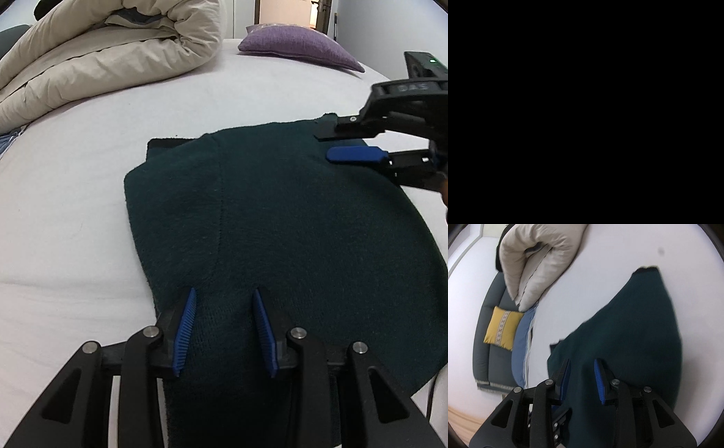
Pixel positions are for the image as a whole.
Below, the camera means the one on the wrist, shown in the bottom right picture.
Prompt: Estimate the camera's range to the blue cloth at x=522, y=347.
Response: Close to 782 mm.

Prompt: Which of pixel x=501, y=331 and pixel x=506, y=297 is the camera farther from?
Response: I think pixel x=506, y=297.

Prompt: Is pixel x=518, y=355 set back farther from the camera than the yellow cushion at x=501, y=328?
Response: No

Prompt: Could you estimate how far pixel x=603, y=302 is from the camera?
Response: I'd say 157 mm.

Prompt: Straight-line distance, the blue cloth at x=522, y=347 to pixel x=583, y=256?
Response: Looks like 809 mm.

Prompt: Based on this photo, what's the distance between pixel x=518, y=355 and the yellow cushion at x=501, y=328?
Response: It comes to 455 mm.

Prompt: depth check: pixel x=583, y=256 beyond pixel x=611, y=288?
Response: Yes

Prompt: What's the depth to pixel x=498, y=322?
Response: Estimated at 911 mm.

